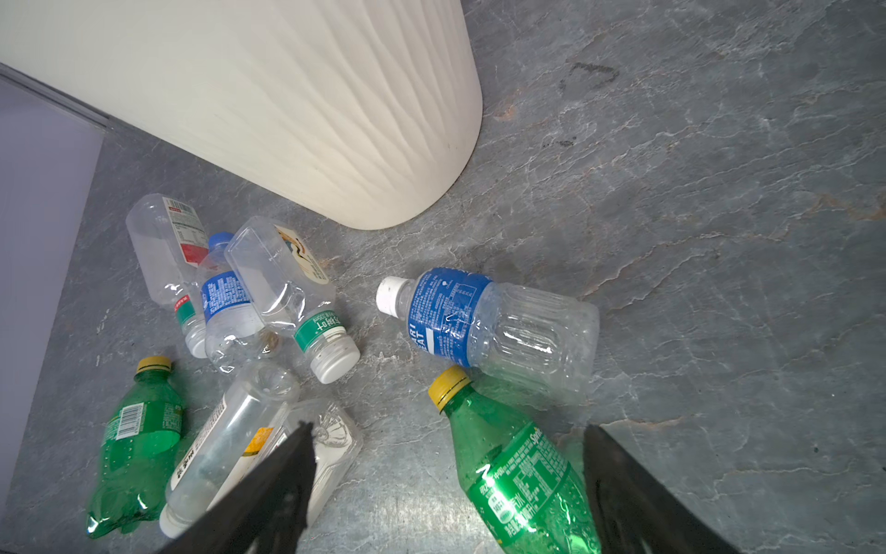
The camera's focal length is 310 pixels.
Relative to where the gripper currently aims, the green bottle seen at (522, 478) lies 43 millimeters right and 90 millimeters down.
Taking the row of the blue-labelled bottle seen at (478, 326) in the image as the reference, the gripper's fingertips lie below it.
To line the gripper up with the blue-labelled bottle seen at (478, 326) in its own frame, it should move 22 millimeters right and 35 millimeters down.
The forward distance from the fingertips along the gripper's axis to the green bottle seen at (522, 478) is 44 millimeters.
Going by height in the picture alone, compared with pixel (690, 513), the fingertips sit higher.
